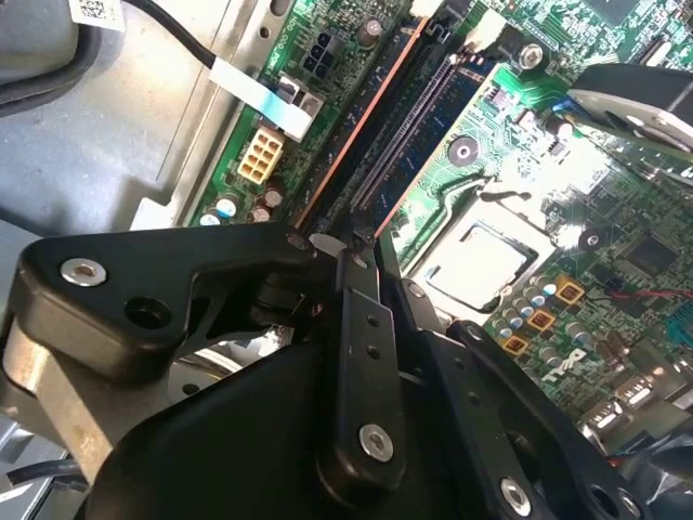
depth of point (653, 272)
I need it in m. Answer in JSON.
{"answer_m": 0.198}
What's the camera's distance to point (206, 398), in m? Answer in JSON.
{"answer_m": 0.065}
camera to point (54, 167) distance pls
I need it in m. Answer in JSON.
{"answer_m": 0.185}
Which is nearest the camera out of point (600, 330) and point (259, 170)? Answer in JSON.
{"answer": "point (259, 170)"}
